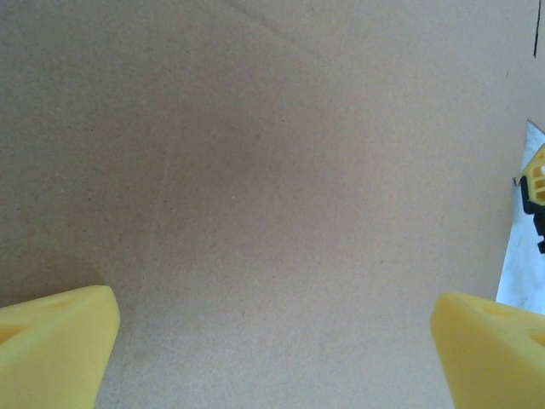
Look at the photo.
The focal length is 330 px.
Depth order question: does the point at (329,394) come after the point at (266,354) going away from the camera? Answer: Yes.
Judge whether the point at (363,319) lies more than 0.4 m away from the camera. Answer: No.
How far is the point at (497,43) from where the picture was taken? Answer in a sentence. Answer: The estimated depth of the point at (497,43) from the camera is 0.281 m.
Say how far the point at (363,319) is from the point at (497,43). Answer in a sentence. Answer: Between the point at (363,319) and the point at (497,43), the distance is 0.264 m.
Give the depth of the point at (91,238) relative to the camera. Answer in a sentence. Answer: The z-distance from the camera to the point at (91,238) is 0.094 m.
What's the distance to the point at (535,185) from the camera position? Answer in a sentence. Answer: From where the picture was taken, the point at (535,185) is about 0.314 m away.
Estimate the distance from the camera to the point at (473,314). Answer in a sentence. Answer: Seen from the camera, the point at (473,314) lies at a depth of 0.076 m.
